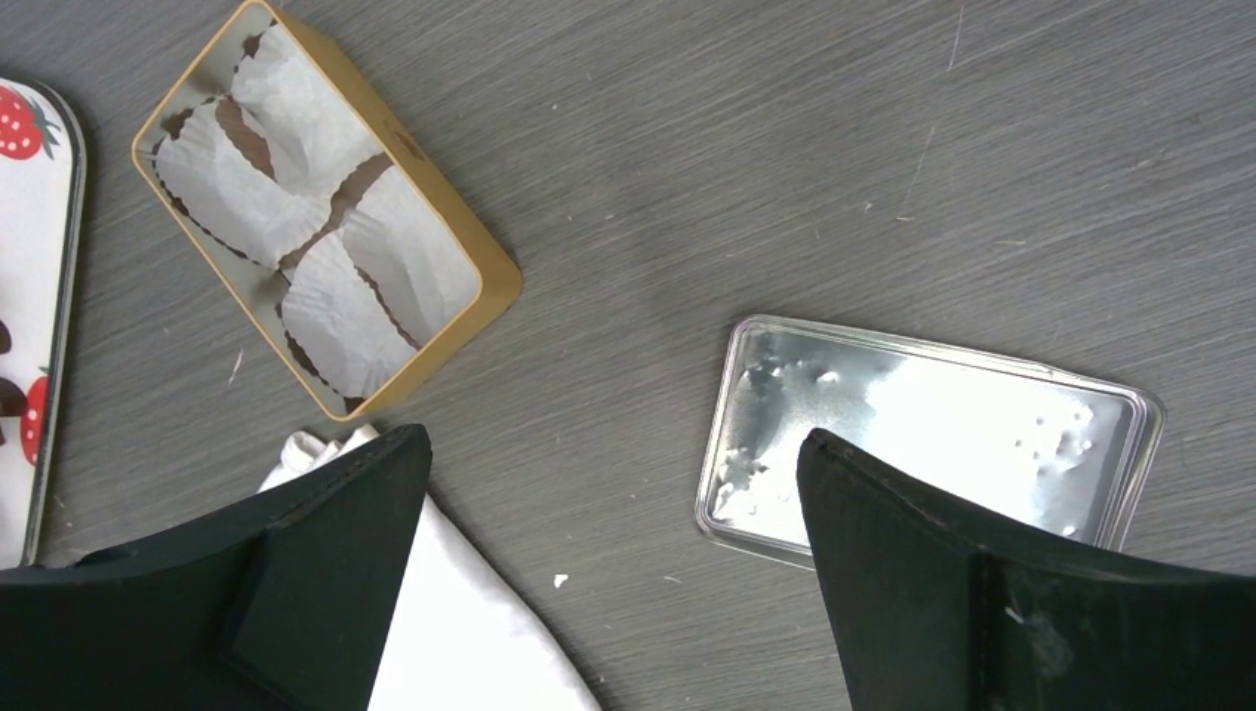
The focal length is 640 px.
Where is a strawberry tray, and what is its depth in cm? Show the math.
Position in the image: (40, 137)
Edge pixels: (42, 86), (42, 513)
Size in pixels = 513 − 86 = 427 px
True size ≈ 28.0 cm
Distance = focal length × true size ÷ size in pixels = 640 × 28.0 ÷ 427 = 42.0 cm
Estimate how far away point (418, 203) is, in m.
0.349
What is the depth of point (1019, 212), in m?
0.291
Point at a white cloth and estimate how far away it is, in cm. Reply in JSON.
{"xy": [473, 655], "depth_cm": 36.2}
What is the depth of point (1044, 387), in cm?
29.7
